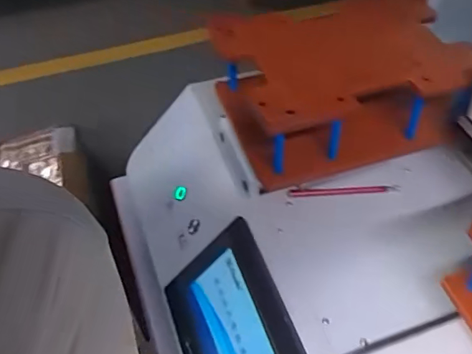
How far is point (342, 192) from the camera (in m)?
0.599
